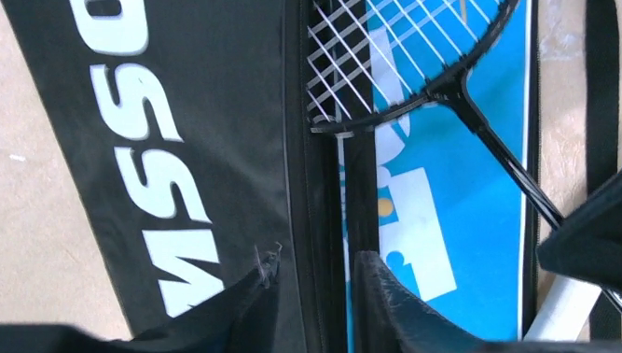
is the camera less than 0.4 metres away from the blue SPORT cover at (439, 197) yep
Find the depth of the surface at (68, 94). Answer in a sentence. It's about 0.239 metres away.
What depth does the camera see the surface at (230, 249) at? Tell me briefly. Estimated at 0.238 metres.
0.55 metres — is the surface at (324, 303) closer than that to the camera? yep
What distance separates the surface at (342, 310) from the blue SPORT cover at (439, 197)? Tell me briefly. Close to 0.092 metres.
What's the depth of the surface at (541, 315) in this frame? Answer in a sentence. It's 0.236 metres away.
Give me the depth of the surface at (342, 310). Tell me briefly. Around 0.240 metres.
